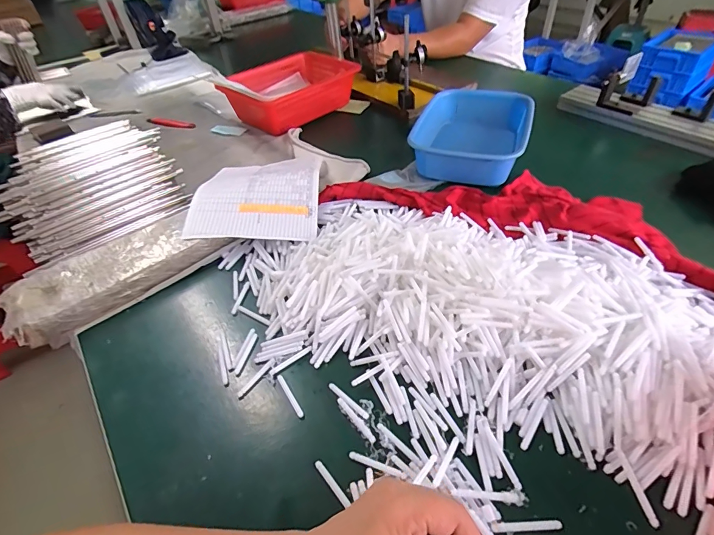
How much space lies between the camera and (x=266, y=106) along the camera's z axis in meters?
0.857

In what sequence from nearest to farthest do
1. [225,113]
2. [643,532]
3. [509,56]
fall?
[643,532] < [225,113] < [509,56]

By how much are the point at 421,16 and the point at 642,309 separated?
1343mm

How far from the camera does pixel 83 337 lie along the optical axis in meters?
0.527

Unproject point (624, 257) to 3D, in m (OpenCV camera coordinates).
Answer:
(0.363, -0.014, 0.544)

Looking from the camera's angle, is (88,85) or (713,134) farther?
(88,85)

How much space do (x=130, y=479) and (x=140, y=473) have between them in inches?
0.40

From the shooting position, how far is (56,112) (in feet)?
3.350

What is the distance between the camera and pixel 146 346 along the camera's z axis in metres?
0.507

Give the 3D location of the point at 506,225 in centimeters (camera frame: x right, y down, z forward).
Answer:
(23.4, -6.5, 62.7)

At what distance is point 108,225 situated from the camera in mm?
634

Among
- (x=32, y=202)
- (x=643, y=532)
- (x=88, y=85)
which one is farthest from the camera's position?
(x=88, y=85)

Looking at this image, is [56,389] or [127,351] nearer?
[127,351]

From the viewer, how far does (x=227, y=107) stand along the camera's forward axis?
1.016 meters

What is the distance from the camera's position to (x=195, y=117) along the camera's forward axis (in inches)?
41.41

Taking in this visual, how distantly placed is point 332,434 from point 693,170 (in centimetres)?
72.5

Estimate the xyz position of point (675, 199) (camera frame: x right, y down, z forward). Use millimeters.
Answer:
(545, -117, 686)

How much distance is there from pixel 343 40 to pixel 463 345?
95.5 cm

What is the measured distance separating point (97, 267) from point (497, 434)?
1.829 feet

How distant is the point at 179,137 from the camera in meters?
0.929

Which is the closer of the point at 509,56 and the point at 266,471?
the point at 266,471

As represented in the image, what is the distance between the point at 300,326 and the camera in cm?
50.2

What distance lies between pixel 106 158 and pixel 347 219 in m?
0.439
